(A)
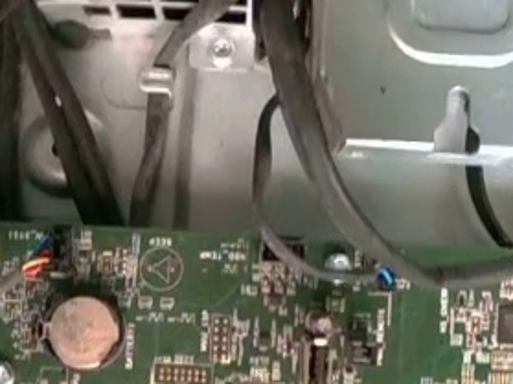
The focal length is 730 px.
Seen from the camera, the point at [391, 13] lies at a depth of 13.3cm.
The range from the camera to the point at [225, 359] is 20.3cm.
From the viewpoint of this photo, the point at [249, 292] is 20.7cm away.
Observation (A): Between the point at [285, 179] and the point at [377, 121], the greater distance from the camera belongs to the point at [285, 179].
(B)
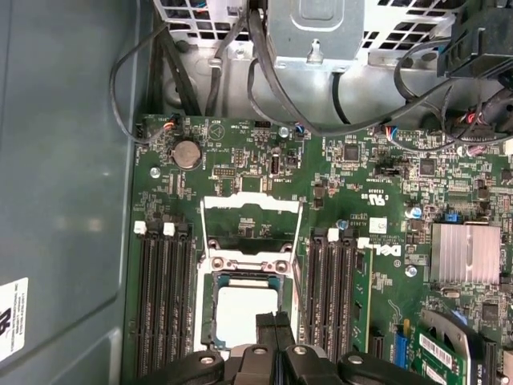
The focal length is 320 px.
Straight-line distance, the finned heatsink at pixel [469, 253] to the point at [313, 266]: 11.3cm.
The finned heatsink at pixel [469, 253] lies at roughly 22.8cm from the camera.
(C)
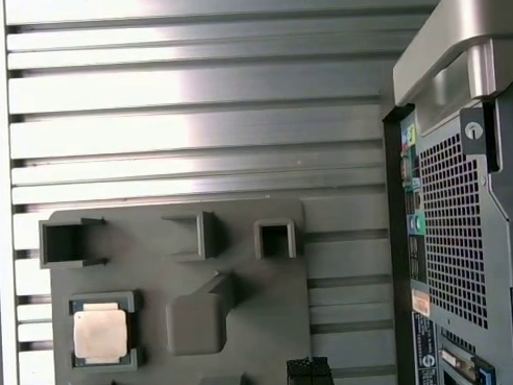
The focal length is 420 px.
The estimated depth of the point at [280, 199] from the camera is 35.9cm.
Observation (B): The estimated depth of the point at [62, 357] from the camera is 16.3cm.
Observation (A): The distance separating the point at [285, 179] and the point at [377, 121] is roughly 9.7cm.
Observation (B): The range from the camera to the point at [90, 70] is 17.5cm.
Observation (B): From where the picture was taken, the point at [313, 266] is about 23.4cm away.
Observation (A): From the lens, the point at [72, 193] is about 21.9cm away.
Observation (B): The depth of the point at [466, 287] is 23.6cm.
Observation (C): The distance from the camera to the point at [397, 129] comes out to 34.4cm.
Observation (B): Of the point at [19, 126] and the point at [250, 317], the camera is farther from the point at [250, 317].
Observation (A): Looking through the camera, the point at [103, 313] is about 19.8cm away.
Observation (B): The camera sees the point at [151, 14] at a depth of 24.0cm.
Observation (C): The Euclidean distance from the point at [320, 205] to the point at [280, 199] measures 3.6cm.
